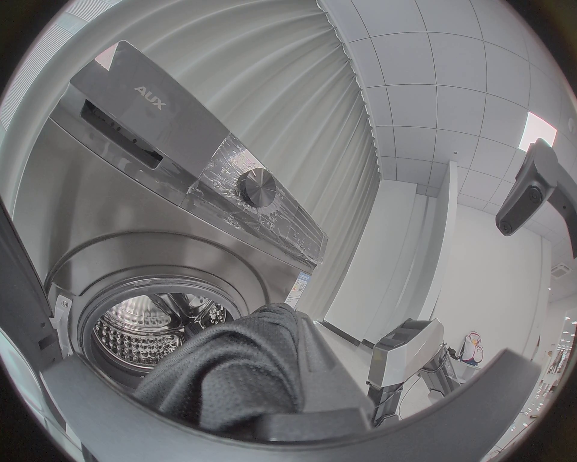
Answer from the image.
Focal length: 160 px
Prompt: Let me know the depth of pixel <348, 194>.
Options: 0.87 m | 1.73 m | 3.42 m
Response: 1.73 m

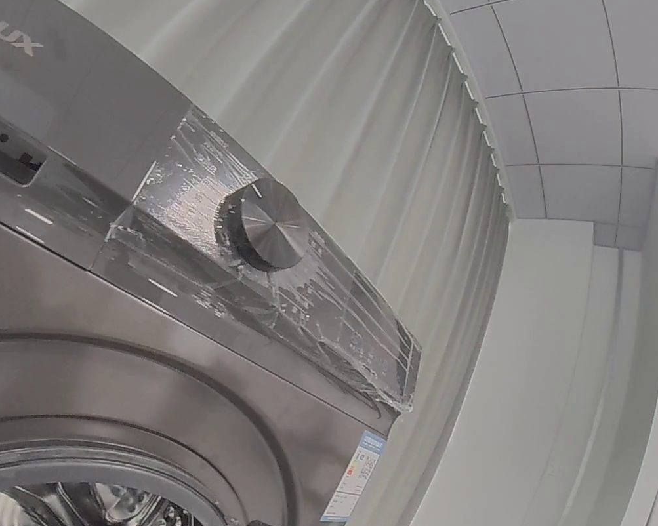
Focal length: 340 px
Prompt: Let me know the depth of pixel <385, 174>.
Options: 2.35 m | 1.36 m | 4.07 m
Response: 1.36 m

